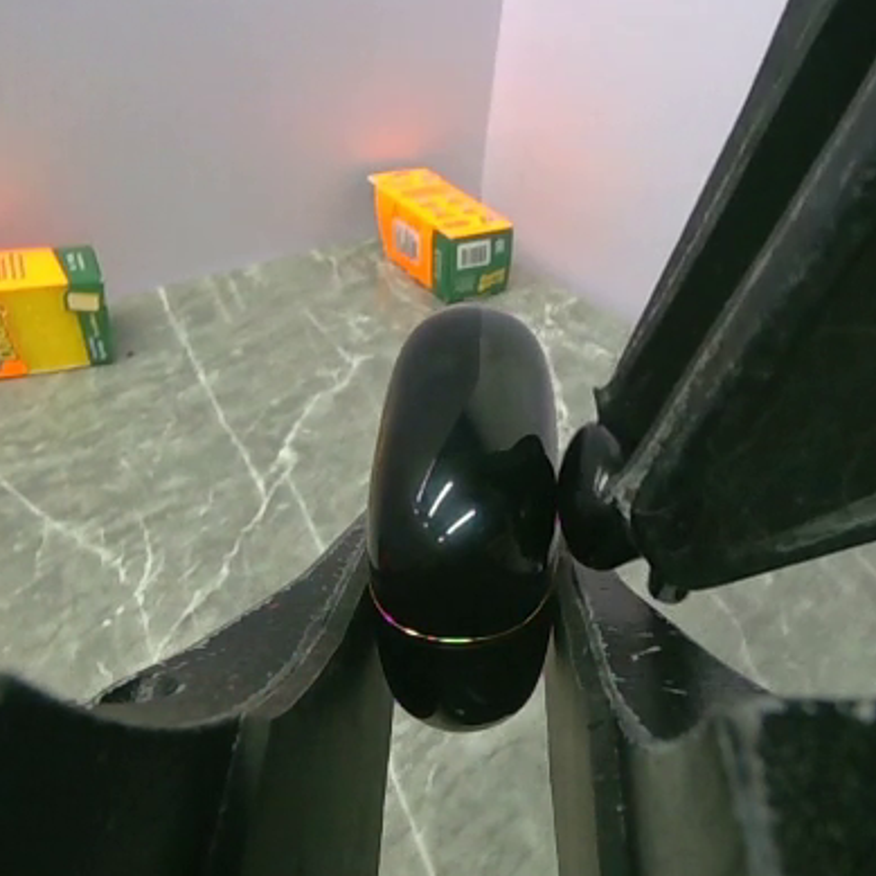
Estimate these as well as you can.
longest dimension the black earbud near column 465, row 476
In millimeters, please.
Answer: 57 millimeters
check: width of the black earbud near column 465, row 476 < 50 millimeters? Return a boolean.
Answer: true
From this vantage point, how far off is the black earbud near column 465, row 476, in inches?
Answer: 4 inches
